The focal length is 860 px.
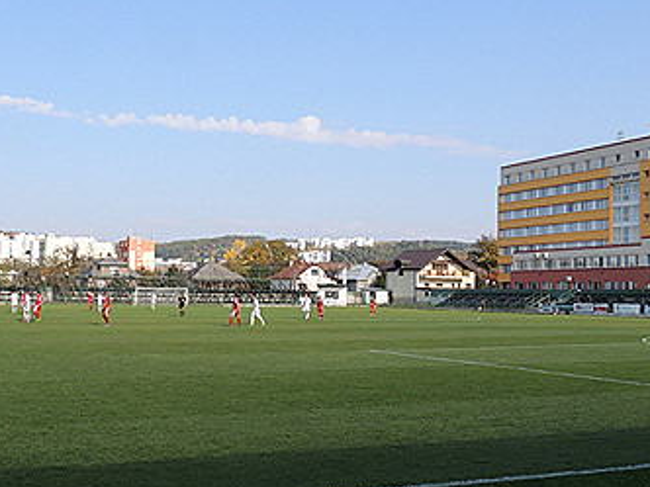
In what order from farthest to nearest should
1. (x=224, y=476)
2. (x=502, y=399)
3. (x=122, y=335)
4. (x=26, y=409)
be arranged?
(x=122, y=335) → (x=502, y=399) → (x=26, y=409) → (x=224, y=476)

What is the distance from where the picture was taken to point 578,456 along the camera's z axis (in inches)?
382

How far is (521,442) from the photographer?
412 inches

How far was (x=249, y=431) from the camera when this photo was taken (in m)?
10.8

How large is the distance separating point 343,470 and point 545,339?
2601cm

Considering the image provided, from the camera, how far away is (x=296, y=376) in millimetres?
18013

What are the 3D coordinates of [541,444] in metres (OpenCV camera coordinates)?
(2.52, 2.38, 10.38)

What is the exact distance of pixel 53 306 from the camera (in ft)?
252

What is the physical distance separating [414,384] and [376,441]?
6.59 metres

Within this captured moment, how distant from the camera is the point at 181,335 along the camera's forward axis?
33.0 meters

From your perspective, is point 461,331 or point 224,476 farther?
point 461,331

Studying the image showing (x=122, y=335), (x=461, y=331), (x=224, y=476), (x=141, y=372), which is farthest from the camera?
(x=461, y=331)

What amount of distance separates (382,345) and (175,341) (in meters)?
7.07

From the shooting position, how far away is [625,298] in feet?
258

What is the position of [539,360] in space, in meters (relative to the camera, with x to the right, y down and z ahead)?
(5.51, 3.07, 23.05)

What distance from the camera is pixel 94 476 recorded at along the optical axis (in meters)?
7.92

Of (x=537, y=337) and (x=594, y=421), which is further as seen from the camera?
(x=537, y=337)

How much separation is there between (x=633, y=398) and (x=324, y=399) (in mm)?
5420

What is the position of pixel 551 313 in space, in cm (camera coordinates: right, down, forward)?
(1890, 603, 7523)

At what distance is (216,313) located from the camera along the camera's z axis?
6219cm

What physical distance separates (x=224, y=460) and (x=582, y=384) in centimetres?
1052

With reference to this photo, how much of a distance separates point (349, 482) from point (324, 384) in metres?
8.51

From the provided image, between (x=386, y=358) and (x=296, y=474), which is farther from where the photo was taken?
(x=386, y=358)
